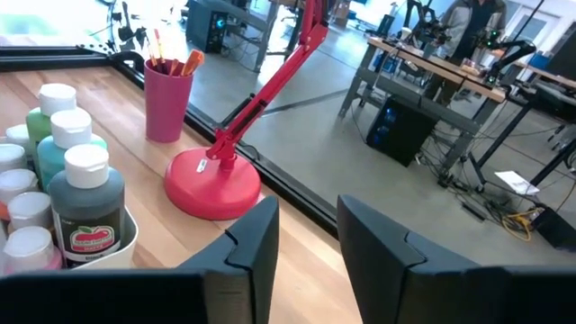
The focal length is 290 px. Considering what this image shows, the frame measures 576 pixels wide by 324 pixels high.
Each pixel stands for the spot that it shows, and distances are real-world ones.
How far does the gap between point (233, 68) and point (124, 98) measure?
289.4cm

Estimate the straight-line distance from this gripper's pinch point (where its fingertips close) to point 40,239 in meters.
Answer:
0.225

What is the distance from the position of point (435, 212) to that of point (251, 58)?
2.575 m

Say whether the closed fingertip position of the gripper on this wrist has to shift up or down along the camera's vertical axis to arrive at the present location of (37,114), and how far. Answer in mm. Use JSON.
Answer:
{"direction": "up", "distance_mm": 59}

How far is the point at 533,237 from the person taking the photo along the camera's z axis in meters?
2.308

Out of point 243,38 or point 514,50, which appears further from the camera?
point 243,38

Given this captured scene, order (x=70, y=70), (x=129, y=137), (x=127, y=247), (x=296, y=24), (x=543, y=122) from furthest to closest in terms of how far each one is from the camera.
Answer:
(x=543, y=122) → (x=296, y=24) → (x=70, y=70) → (x=129, y=137) → (x=127, y=247)

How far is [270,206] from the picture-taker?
94 millimetres

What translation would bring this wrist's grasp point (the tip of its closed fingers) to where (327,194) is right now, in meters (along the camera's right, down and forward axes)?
(0.260, 0.220, 1.845)

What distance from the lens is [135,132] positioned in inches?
20.45

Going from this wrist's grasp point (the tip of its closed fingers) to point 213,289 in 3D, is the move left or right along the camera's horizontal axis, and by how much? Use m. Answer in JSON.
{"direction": "left", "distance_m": 0.020}

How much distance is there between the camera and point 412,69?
9.872 ft

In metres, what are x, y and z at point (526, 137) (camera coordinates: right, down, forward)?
(3.541, -0.320, 4.283)

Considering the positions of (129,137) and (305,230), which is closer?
(305,230)

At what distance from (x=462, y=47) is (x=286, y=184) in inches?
121.21

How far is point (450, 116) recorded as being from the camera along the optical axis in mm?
2473

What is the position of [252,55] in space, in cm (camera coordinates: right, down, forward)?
(-40.7, -123.9, 350.2)

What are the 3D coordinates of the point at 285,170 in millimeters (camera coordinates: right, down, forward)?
(-5, 80, 2038)

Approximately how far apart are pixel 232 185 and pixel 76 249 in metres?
0.232

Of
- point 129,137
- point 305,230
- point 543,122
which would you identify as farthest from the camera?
point 543,122

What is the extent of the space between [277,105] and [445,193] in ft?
5.557

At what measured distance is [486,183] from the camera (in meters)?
2.787

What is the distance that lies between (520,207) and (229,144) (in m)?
3.169

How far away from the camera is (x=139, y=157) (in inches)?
18.49

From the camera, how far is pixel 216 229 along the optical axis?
0.403 meters

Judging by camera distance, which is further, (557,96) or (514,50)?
(514,50)

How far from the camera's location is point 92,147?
218 millimetres
